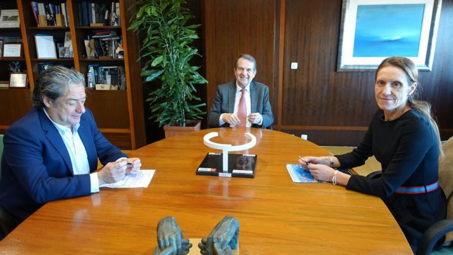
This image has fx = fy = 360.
I'd like the distance from the camera to the white circular sculpture at x=228, y=146. Measure in meters. Reply in plain English.
1.76 meters from the camera.

How far from the camera would you say the document on table at x=133, y=180 is (meters)? Reply in plain English.
Depth: 1.75 meters.

How far is the plant pot at x=182, y=129 from me, looking through this camera (meters)? Reply in plain English.
About 3.64 meters from the camera.

Length of the straight line joining the document on table at x=133, y=180 and the woman in black dress at x=396, y=152 (meters)? Reply in plain English.
Somewhere around 1.24 meters.

Tell me: the woman in black dress at x=396, y=152 or the point at x=442, y=39, which is nearer the camera? Reply in plain English.
The woman in black dress at x=396, y=152 is closest.

Let me know the depth of the point at x=311, y=20. Measure in meters. Reply in plain English.
Somewhere near 4.13 meters.

What is the depth value of the point at x=128, y=215 (meters)? Reply in plain English.
Its depth is about 1.46 meters.

